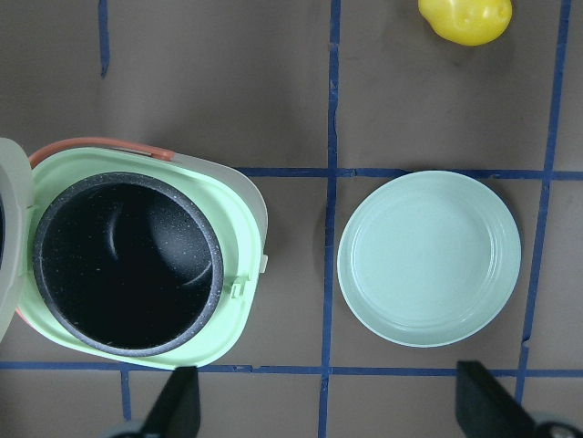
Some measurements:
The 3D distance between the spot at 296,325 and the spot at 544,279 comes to 29.3 cm.
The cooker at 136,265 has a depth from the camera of 41.4 cm.
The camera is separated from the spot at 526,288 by 48.9 cm.
